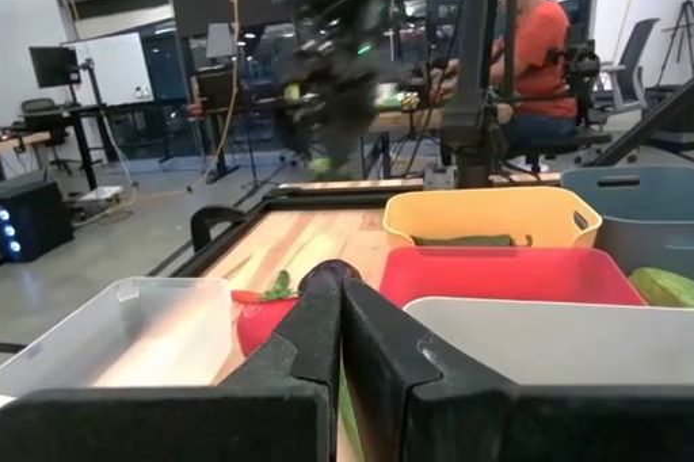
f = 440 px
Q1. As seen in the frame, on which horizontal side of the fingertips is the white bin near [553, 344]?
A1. right

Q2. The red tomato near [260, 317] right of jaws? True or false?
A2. False

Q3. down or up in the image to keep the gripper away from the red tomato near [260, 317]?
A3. up

